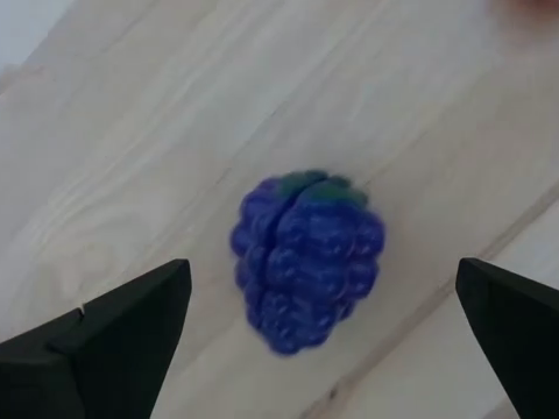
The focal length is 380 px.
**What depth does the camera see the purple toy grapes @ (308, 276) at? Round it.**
About 4 inches.

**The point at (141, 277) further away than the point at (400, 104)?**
no

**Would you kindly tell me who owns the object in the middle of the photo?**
I'm afraid the photo can't tell me who owns it.

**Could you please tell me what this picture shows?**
A shiny, bluish-purple toy fruit that looks like a bunch of grapes or a berry, with a green top, sits on a pale wood-look surface between two dark gripper fingers.

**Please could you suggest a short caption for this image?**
Toy fruit within a gripper's reach

